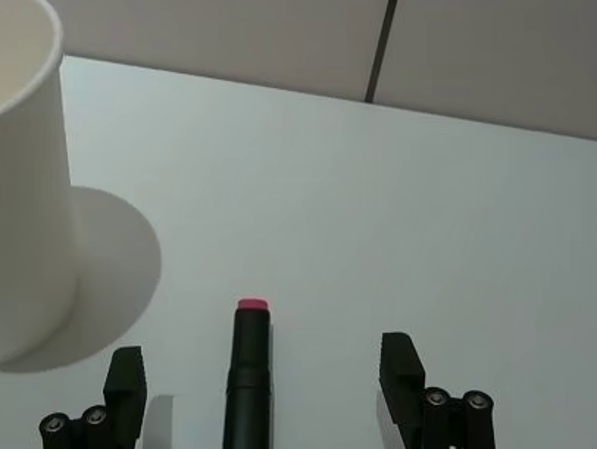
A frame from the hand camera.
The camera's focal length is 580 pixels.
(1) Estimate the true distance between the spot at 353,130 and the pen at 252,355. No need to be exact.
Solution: roughly 0.16 m
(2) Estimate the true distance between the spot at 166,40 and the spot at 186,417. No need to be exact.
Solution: roughly 0.23 m
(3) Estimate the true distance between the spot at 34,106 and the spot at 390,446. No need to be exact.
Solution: roughly 0.17 m
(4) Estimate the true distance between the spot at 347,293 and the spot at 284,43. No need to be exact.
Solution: roughly 0.16 m
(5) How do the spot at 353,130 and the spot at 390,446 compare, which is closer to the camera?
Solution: the spot at 390,446
